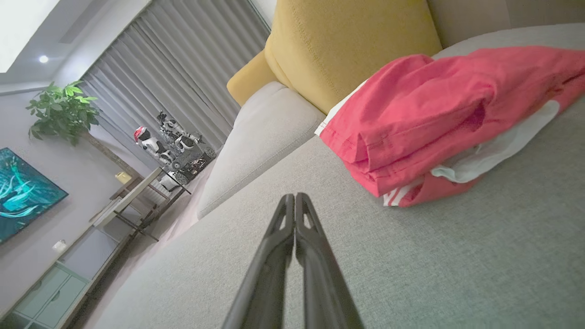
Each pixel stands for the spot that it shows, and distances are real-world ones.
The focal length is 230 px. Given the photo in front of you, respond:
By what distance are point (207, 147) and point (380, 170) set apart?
3.628 meters

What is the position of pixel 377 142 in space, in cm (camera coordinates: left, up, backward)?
(-6.4, 3.0, -16.9)

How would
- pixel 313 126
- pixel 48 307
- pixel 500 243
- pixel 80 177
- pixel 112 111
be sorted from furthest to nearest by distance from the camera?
pixel 112 111 > pixel 80 177 > pixel 48 307 > pixel 313 126 > pixel 500 243

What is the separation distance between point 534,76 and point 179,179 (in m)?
3.681

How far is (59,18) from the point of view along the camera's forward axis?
8.202 ft

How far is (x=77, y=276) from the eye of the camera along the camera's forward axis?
1.830 m

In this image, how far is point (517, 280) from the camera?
0.423 feet

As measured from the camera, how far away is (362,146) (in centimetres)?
18.5

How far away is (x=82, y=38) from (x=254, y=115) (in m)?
3.595

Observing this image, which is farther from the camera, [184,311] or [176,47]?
[176,47]

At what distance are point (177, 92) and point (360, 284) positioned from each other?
405.2cm

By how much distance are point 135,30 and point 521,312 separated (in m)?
4.364

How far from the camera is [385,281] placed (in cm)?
17.2

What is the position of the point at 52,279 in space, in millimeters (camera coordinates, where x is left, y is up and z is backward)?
(1891, -763, -1673)

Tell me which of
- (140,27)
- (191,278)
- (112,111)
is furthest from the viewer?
(112,111)

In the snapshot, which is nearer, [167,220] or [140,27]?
[167,220]

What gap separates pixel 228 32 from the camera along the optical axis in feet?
10.515

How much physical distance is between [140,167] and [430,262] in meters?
4.401

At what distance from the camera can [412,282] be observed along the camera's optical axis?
0.162 m

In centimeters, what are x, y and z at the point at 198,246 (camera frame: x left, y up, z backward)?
(17.4, -11.7, -41.2)

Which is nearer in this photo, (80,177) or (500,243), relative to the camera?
(500,243)

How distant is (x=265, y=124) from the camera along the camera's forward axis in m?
0.907

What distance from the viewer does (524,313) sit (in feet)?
0.389
